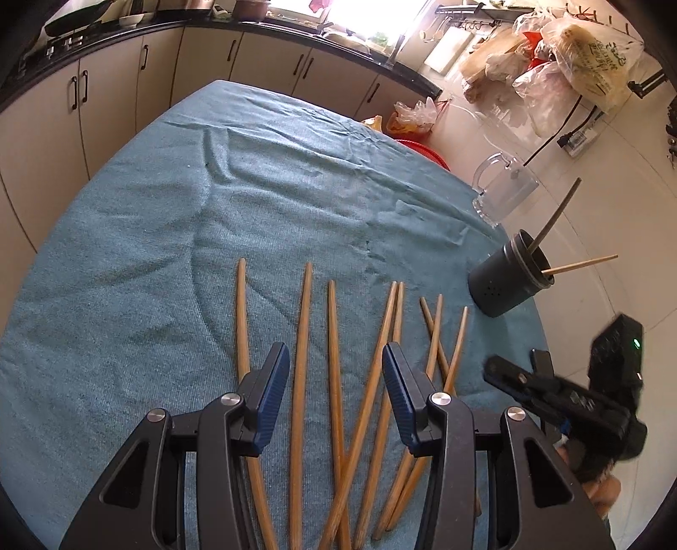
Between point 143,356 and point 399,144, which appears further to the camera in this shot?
point 399,144

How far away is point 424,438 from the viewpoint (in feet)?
0.215

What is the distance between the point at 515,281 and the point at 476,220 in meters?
0.236

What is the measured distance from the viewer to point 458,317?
27.6 centimetres

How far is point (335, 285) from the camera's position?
0.724 ft

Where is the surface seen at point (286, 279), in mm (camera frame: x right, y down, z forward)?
(-40, -2, 203)

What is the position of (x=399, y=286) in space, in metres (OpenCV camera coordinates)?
(0.062, 0.005, 0.252)

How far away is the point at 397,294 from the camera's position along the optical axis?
0.248m

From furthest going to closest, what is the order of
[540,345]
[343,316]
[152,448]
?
[540,345] > [343,316] > [152,448]

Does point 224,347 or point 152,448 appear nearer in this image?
point 152,448

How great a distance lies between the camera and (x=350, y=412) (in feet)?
0.551

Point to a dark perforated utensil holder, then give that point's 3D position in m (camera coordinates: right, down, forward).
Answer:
(505, 277), at (0.202, -0.005, 0.265)

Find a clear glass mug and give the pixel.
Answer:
[503, 186]

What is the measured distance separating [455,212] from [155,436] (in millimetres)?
470

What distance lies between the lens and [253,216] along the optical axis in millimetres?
221

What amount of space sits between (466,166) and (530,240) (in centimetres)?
72.5

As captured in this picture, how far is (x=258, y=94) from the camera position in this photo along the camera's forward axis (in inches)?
14.65

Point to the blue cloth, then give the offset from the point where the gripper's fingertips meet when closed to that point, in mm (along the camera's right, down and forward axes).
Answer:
(169, 237), offset (-132, -70, 43)

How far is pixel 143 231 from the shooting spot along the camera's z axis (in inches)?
6.46

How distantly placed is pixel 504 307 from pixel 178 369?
0.352 metres
